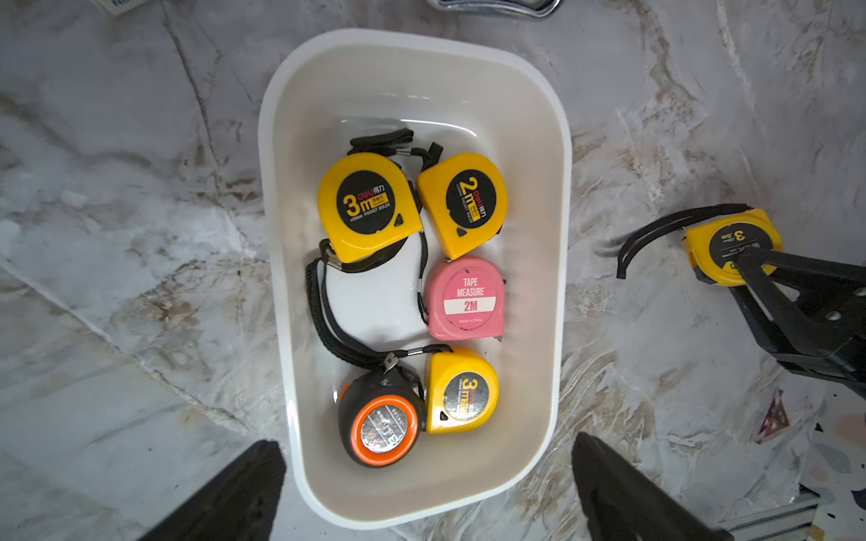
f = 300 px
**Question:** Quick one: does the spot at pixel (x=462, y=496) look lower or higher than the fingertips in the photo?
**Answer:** lower

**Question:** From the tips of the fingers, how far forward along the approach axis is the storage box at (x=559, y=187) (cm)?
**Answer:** 12.5

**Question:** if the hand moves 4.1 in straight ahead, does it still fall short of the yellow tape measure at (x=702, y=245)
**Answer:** yes

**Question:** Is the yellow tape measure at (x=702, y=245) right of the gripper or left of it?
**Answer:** right

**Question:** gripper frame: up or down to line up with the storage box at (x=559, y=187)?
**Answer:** up

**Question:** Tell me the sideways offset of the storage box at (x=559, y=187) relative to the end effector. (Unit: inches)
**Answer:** 3.1 to the right

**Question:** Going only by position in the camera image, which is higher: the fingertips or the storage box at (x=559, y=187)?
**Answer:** the storage box at (x=559, y=187)

